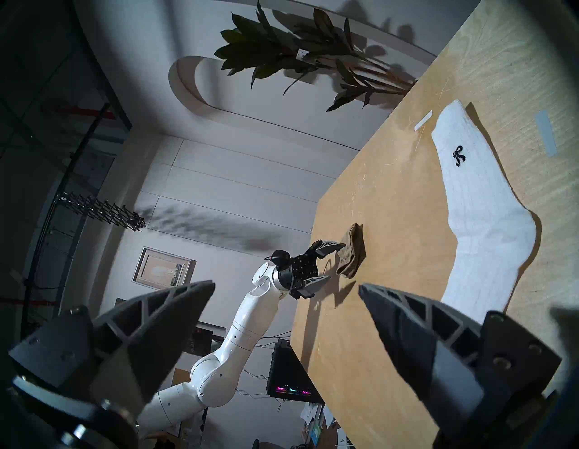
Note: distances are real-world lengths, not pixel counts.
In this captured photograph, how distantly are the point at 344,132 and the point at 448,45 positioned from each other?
2.212 metres

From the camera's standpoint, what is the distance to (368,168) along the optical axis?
50.2 cm

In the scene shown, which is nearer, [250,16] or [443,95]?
[443,95]

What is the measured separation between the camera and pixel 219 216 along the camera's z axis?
250.0 centimetres

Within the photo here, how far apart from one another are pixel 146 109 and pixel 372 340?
9.939ft

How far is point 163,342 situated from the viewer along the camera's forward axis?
0.231 ft

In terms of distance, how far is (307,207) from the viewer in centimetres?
269.3

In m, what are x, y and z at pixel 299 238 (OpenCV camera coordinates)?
(0.150, 0.168, 2.578)

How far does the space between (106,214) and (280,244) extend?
170.1 centimetres

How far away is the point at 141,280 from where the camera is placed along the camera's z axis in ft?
7.169

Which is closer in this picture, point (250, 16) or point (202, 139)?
point (250, 16)

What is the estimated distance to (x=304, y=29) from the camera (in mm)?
1208

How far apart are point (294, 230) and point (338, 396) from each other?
2.247 meters

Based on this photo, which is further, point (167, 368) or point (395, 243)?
point (395, 243)

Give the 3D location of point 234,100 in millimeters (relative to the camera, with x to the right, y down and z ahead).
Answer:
(-543, -1301, 2225)

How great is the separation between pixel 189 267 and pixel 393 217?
92.58 inches

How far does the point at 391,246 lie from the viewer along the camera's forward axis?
33.5 cm

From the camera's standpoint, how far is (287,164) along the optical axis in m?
2.798

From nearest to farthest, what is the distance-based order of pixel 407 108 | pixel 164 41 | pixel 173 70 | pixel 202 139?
1. pixel 407 108
2. pixel 164 41
3. pixel 173 70
4. pixel 202 139

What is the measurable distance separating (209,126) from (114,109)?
3.739 ft

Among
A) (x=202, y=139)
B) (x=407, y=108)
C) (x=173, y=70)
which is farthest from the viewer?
(x=202, y=139)

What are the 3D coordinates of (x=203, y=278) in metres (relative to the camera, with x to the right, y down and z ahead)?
(-0.888, 0.585, 2.305)

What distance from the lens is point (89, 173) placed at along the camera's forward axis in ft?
10.373
